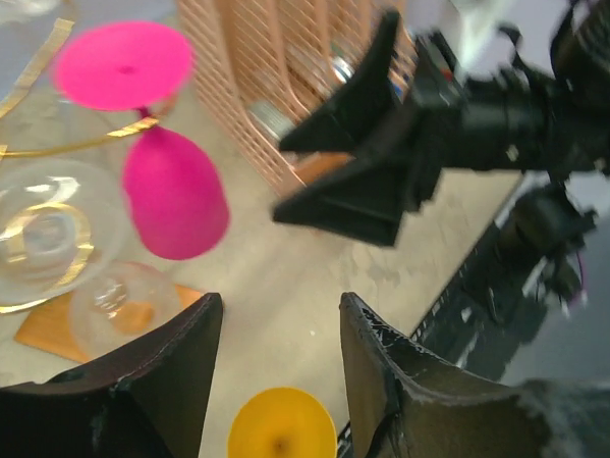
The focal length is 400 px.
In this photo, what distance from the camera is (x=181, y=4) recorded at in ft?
1.642

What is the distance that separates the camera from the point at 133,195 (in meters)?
0.277

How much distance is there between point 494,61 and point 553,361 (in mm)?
509

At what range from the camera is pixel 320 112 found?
0.283 metres

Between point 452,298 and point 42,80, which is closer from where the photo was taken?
point 452,298

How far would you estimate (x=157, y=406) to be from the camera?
76 mm

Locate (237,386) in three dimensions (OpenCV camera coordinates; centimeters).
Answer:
(-7.9, 18.4, 46.1)

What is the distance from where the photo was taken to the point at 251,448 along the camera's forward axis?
0.342 meters

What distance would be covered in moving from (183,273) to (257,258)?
0.098 m

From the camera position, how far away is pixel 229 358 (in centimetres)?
47.5

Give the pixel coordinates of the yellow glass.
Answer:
(282,433)

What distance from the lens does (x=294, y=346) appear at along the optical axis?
0.489 meters

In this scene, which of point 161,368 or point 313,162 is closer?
point 161,368

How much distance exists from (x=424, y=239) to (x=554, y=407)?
1.857 ft

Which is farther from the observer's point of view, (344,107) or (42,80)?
(42,80)

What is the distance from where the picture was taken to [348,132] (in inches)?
11.55

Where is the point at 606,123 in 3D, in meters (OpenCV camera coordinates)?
(0.168, -0.058, 0.220)

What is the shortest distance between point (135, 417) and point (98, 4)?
814 mm
